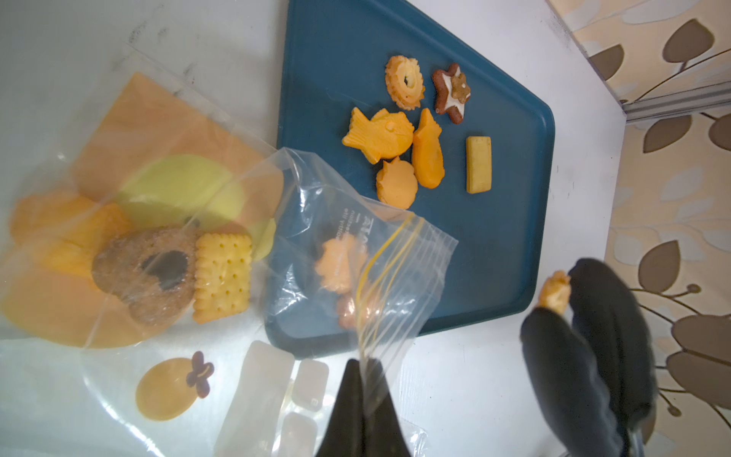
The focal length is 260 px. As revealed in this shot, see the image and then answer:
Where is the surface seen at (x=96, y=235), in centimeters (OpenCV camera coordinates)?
(-13.3, 0.4, 12.6)

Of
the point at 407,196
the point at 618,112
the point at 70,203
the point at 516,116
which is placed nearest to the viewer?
the point at 70,203

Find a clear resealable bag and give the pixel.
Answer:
[356,257]

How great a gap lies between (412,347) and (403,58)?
25.3 cm

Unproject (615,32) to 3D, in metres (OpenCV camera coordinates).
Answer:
(0.407, -0.295, 0.412)

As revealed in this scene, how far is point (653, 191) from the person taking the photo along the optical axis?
21.84 inches

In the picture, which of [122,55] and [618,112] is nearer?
[122,55]

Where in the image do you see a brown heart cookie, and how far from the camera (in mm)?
(158,272), 138 mm

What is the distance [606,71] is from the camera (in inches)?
19.50

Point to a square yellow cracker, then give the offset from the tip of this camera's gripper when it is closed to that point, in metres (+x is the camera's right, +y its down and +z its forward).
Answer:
(224, 277), offset (-0.083, -0.022, 0.055)

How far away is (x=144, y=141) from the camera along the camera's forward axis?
0.437 feet

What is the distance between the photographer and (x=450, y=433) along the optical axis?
1.023ft

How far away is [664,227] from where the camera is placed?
536 millimetres

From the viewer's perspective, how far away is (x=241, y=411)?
175 mm

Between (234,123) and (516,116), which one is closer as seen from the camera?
(234,123)

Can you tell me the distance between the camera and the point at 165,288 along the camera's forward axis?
0.141m

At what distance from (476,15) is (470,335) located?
33.8 cm

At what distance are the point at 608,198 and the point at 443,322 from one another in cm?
53.3

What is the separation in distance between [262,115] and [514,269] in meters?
0.347

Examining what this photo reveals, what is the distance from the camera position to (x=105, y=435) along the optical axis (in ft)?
0.458
